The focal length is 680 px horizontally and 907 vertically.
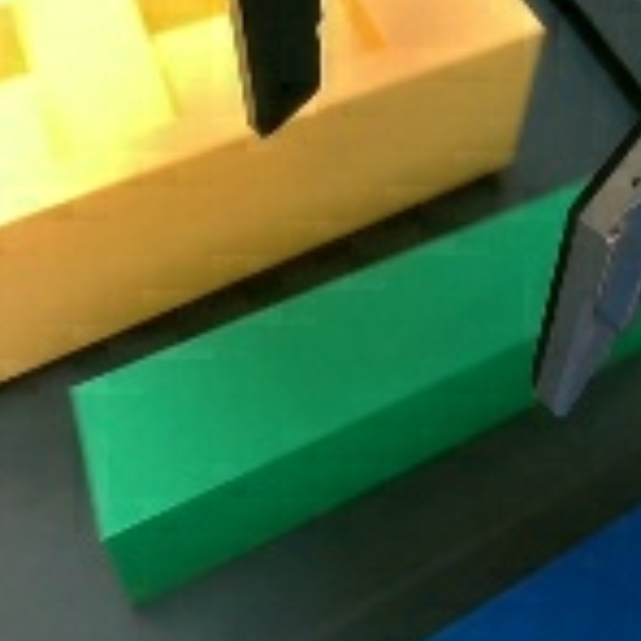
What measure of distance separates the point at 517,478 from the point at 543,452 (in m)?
0.013

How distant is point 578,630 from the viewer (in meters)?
0.159

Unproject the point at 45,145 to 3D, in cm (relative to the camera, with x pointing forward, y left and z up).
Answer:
(21.0, 8.2, 3.9)

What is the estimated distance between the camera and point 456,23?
0.797ft

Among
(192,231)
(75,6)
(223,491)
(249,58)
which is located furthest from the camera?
(75,6)

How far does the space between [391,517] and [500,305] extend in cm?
6.1

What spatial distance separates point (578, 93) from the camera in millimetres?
313

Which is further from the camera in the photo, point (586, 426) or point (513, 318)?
point (586, 426)

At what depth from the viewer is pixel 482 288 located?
21.0 cm

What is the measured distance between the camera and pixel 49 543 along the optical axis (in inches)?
8.13

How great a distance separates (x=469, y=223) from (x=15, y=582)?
0.615 feet

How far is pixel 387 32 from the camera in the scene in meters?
0.240

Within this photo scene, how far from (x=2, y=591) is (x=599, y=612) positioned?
0.166 metres

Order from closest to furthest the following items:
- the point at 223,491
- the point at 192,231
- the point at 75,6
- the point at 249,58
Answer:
1. the point at 249,58
2. the point at 223,491
3. the point at 192,231
4. the point at 75,6

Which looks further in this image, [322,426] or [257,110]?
[322,426]

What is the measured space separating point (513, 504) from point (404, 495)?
0.036 m

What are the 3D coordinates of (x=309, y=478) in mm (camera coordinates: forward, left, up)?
(196, 3, -34)

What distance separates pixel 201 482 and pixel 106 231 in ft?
0.233

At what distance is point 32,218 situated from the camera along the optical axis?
0.198m

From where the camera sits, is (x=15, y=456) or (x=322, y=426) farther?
(x=15, y=456)

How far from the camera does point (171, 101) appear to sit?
0.230 metres

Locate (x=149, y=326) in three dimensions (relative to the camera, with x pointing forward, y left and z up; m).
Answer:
(0.244, 0.060, -0.002)

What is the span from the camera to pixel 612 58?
0.318m
